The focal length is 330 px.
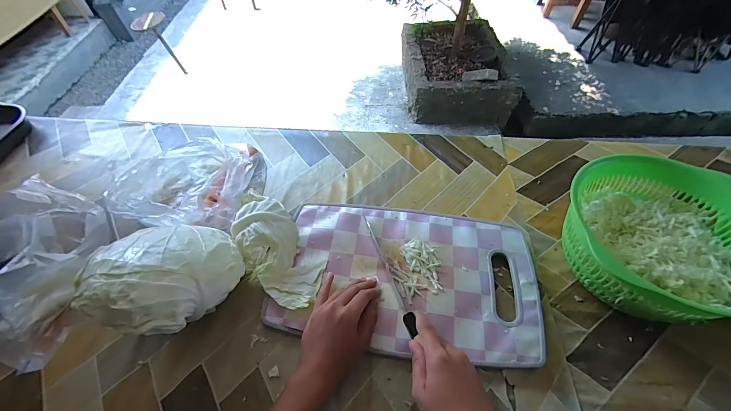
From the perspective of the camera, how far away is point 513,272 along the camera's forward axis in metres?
0.455

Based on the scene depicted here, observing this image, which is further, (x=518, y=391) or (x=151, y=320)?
(x=518, y=391)

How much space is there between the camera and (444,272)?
0.452 metres

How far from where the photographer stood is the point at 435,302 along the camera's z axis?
426 mm

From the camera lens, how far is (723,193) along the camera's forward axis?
0.417 metres

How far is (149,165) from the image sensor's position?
1.818 ft

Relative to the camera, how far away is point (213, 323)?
0.415m

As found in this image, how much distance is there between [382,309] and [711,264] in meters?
0.392

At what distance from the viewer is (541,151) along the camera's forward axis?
62.5cm

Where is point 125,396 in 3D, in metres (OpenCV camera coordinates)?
(-0.274, 0.218, 0.372)

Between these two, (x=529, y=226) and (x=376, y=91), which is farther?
(x=376, y=91)

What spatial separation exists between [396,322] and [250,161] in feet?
1.227

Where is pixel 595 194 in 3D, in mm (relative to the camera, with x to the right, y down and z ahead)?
(328, -16, 465)

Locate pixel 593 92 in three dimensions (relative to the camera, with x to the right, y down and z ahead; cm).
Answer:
(156.1, -77.5, 223.0)

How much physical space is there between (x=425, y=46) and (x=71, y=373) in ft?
8.599

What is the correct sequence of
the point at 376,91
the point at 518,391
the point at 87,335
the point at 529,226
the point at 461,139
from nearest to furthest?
the point at 518,391
the point at 87,335
the point at 529,226
the point at 461,139
the point at 376,91

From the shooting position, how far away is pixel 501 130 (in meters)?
2.303

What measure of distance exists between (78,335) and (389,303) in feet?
1.307

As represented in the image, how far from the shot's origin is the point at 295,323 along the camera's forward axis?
409mm

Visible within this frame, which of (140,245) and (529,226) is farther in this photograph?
(529,226)

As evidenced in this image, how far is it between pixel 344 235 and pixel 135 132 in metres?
0.535

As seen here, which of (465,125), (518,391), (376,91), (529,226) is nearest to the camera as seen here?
(518,391)

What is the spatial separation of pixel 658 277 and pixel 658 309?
0.035m
